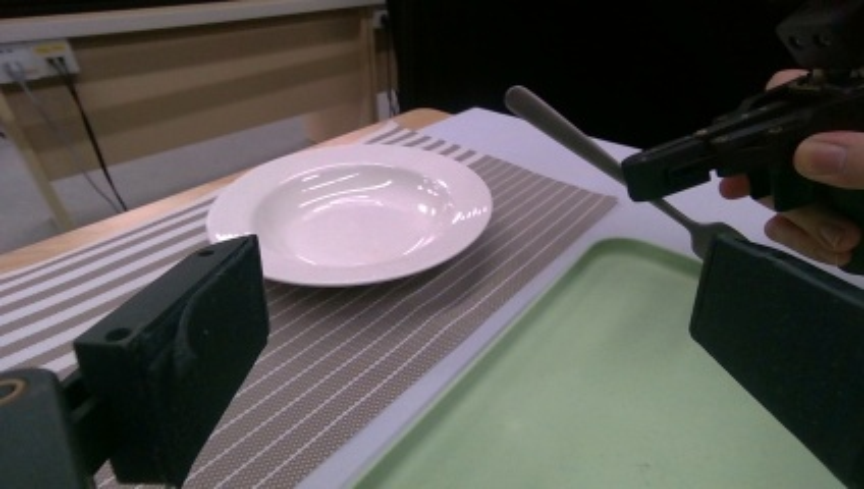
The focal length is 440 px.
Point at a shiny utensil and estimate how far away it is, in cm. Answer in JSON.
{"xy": [522, 102], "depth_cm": 22.6}
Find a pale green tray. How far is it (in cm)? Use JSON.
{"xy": [596, 402], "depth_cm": 22.7}
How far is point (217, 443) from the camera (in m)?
0.212
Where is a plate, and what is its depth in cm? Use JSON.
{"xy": [361, 212], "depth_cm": 37.9}
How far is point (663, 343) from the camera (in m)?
0.260
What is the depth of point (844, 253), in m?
0.236
